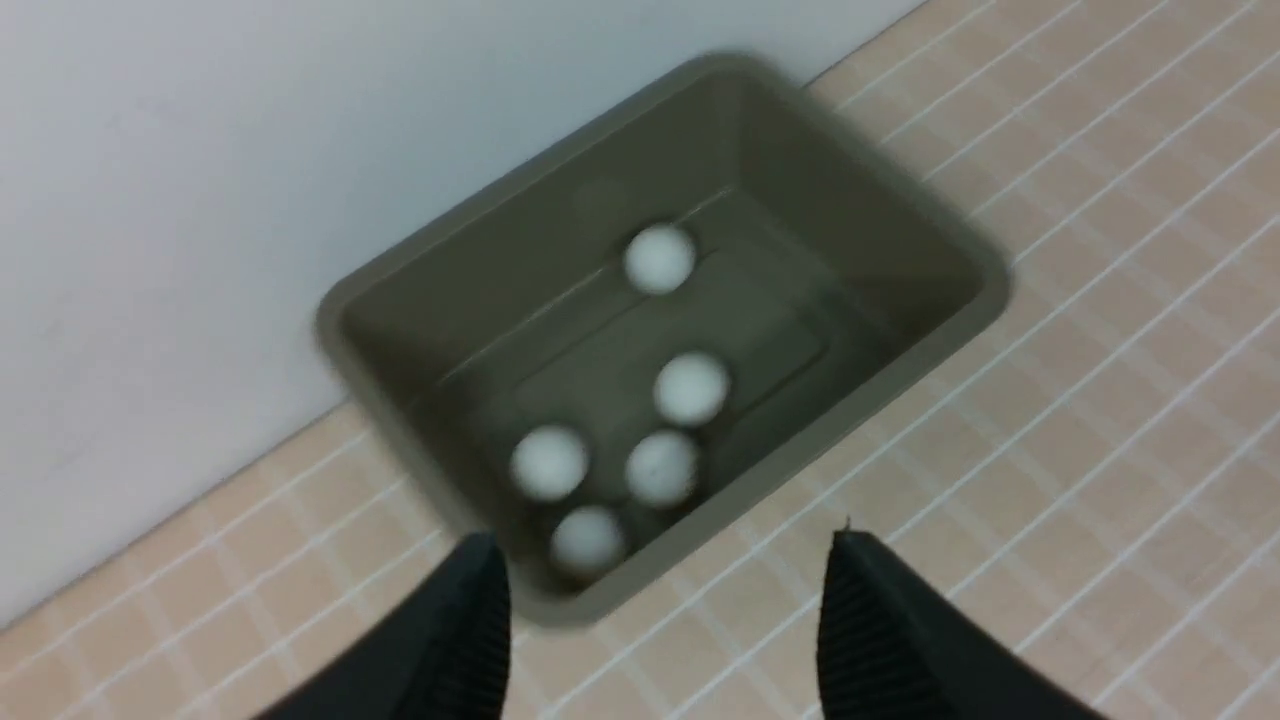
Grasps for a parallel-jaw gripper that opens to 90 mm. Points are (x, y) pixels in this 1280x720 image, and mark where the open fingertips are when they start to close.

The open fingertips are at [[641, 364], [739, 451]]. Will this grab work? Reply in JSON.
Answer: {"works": true}

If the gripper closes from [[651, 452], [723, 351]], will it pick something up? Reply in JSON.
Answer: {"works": false, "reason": "blocked"}

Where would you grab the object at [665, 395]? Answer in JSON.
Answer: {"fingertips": [[639, 408], [744, 397]]}

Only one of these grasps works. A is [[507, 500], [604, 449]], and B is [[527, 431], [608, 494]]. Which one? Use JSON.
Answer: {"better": "B", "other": "blocked"}

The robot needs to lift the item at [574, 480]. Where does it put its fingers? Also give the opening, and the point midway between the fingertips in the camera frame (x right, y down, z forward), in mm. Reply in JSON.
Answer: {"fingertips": [[512, 438], [611, 493]], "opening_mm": 68, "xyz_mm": [-47, 52, 505]}

